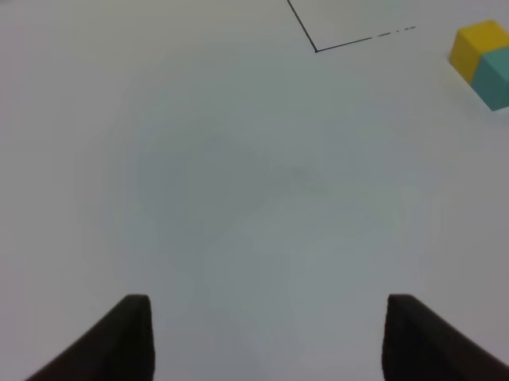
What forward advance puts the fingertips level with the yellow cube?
Approximately 394 mm

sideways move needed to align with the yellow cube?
Right by 215 mm

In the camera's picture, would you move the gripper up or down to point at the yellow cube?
Up

